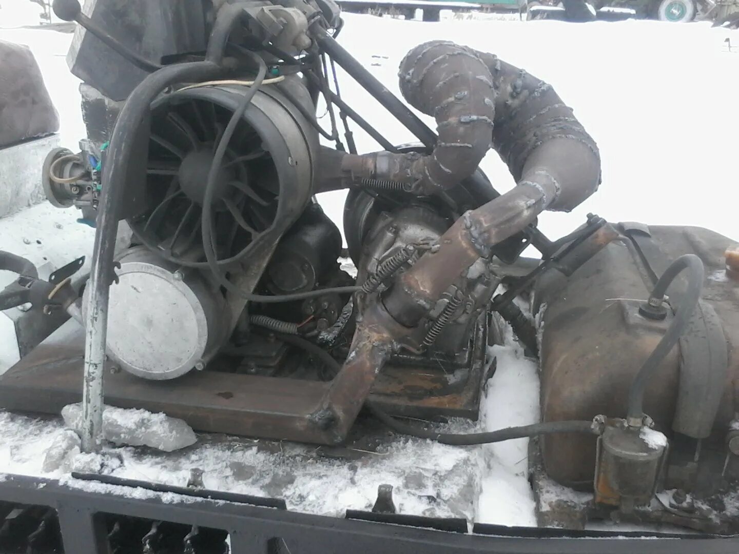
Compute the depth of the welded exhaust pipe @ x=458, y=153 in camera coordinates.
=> 130.5 centimeters
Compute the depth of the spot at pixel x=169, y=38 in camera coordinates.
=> 134.1 centimeters
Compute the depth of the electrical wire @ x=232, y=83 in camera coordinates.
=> 130.5 centimeters
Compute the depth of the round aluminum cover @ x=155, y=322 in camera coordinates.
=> 136.1 centimeters
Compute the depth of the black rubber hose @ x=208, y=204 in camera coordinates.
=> 123.9 centimeters
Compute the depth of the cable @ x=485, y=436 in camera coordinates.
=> 128.4 centimeters
